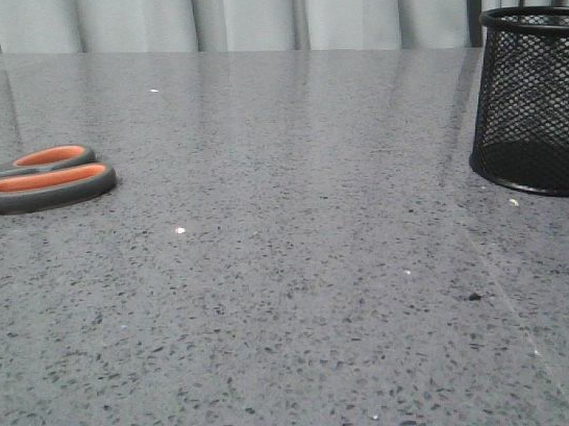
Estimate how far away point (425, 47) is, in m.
0.74
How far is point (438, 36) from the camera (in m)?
0.74
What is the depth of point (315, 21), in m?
0.70
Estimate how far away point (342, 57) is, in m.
0.71
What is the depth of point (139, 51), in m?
0.74
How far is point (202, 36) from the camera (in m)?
0.74
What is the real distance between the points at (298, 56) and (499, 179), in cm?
50.5
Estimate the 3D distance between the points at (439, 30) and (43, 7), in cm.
54.3
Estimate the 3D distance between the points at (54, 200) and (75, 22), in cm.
49.7
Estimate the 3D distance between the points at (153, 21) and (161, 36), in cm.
2.2
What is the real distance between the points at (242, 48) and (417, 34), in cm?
25.5
